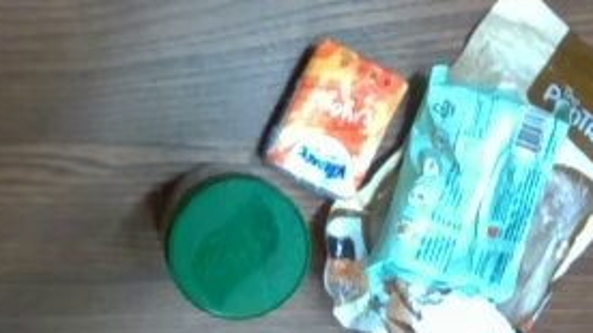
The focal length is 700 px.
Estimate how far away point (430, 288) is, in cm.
38.2
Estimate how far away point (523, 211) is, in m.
0.370
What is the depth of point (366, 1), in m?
0.406
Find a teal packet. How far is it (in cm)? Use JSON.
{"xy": [486, 138], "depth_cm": 37.2}
